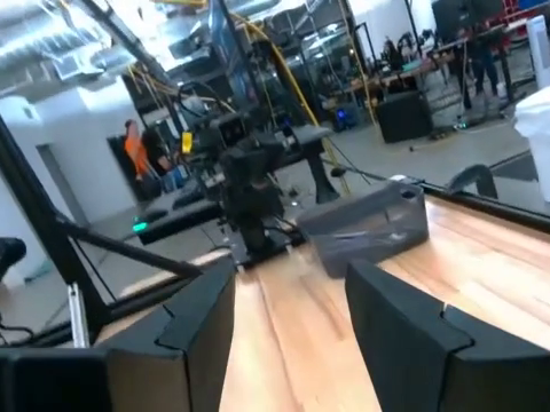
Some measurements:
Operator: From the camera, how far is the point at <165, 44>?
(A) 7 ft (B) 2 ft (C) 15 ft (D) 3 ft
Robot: (C) 15 ft
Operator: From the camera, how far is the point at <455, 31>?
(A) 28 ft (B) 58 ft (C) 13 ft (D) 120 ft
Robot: (C) 13 ft
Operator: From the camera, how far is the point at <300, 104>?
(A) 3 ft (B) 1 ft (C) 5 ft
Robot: (C) 5 ft
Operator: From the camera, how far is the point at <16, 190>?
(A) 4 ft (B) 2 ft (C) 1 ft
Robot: (B) 2 ft
